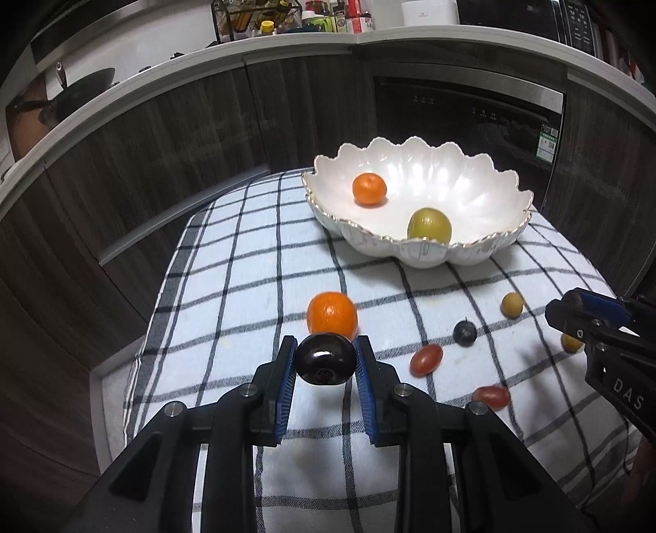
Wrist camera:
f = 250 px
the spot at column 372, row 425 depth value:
6.6 cm.
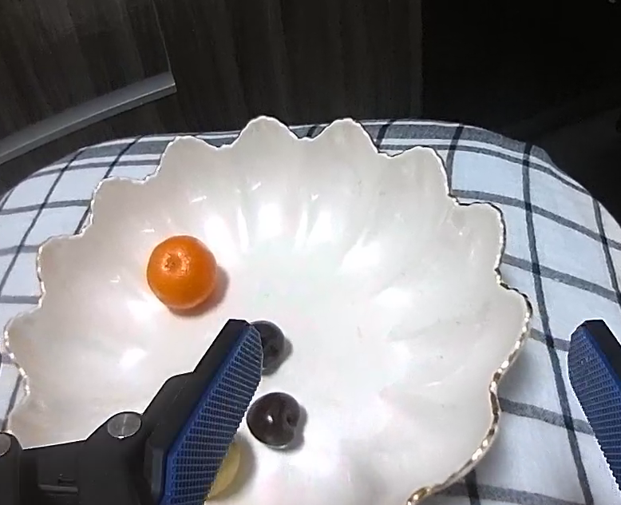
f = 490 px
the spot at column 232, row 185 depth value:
34.5 cm.
